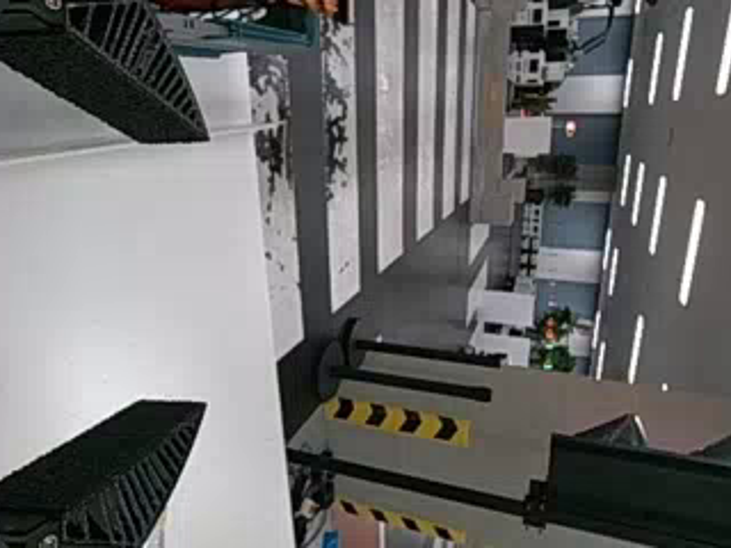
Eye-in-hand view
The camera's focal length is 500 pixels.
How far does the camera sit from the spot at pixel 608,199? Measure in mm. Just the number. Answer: 13897
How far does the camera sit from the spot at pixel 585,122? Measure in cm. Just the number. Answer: 1368
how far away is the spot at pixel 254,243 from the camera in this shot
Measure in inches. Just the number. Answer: 25
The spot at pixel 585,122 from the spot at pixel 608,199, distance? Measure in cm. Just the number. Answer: 230
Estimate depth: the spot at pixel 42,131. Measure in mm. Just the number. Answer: 370
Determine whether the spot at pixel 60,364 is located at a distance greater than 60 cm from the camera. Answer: No
